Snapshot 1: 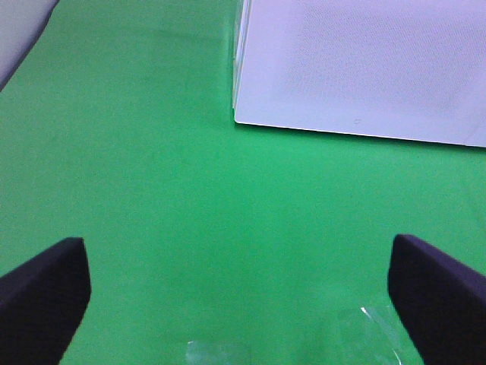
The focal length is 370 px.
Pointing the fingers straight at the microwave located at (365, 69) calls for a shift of 16cm to the right and 2cm up.
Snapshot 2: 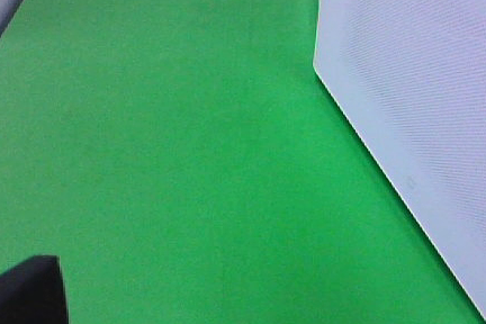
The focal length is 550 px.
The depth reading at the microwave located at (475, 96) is 32cm.
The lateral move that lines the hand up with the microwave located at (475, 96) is 11cm to the right.
